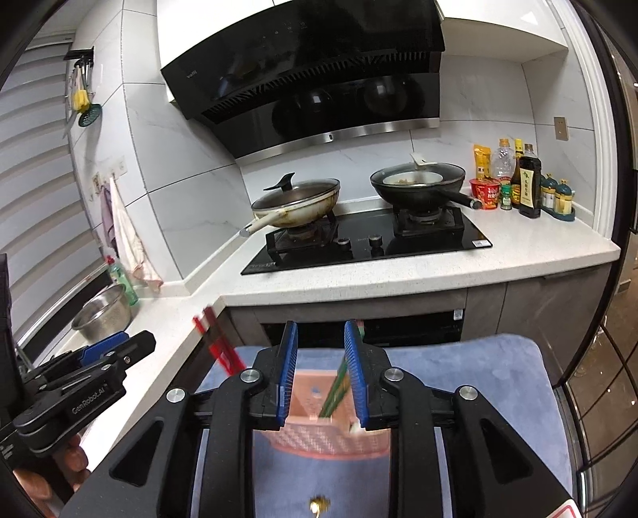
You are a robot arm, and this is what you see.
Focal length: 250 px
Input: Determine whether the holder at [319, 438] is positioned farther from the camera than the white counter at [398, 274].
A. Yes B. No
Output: B
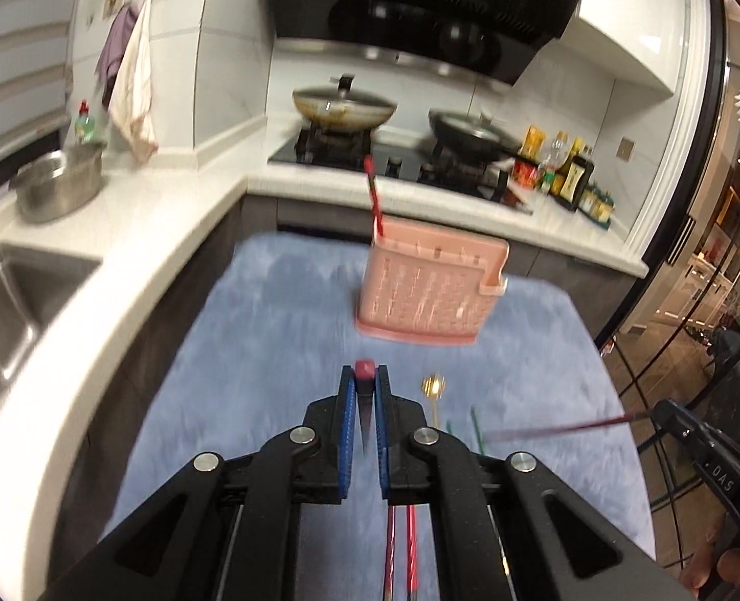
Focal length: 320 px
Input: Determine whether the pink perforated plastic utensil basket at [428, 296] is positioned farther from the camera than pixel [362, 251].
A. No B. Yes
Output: A
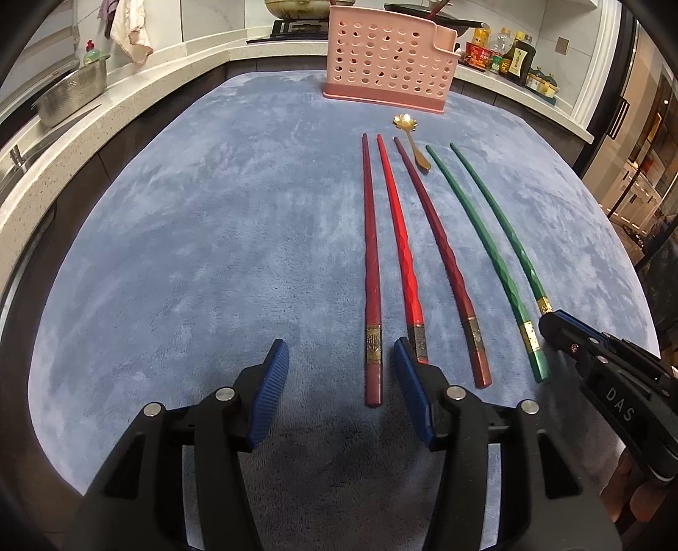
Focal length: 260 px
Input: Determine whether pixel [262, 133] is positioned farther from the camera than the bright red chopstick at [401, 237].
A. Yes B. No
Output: A
